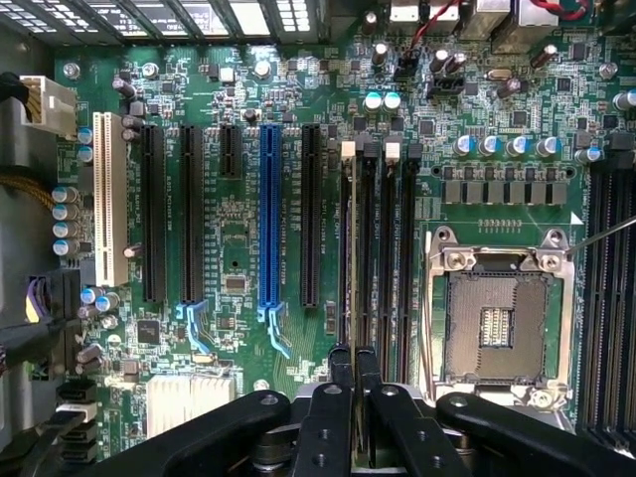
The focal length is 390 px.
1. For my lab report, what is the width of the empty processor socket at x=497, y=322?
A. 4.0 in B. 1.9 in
B.
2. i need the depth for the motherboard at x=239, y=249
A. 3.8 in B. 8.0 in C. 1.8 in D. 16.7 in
B.
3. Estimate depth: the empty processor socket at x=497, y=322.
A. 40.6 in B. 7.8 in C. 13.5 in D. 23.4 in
B.
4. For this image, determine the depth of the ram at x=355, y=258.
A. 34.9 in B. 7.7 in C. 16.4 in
B.
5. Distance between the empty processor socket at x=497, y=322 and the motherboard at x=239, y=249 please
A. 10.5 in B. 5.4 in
B.
